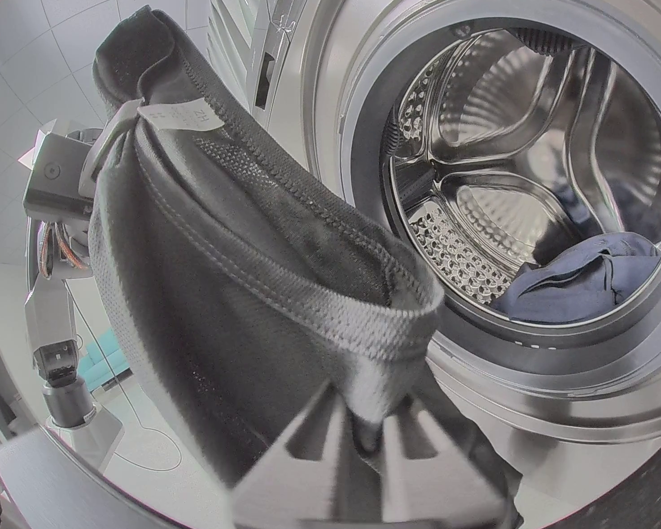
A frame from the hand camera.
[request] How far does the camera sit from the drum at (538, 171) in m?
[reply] 0.264
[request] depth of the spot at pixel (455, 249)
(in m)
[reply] 0.443
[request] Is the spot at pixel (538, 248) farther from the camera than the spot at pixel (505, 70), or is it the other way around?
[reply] spot at pixel (538, 248)
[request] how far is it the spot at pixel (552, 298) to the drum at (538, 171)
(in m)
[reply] 0.213
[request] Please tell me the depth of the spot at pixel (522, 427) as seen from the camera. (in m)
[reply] 0.177
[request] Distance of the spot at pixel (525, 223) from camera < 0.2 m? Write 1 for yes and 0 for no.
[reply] 0
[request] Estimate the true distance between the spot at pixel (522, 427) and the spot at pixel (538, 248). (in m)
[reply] 0.341
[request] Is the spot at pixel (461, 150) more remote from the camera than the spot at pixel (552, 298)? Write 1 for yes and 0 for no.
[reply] 1
